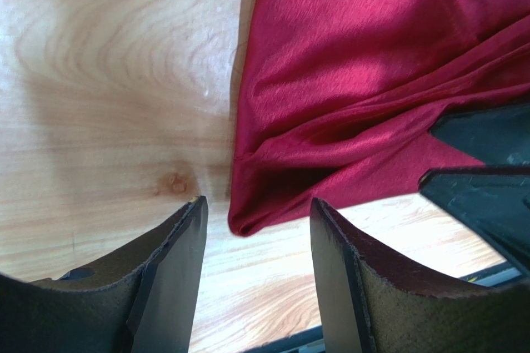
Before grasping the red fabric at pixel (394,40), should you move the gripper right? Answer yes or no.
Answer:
yes
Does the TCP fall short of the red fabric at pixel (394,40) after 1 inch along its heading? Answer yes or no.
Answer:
yes
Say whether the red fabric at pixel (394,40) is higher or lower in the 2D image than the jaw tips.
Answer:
higher
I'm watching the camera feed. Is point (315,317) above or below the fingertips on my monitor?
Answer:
below
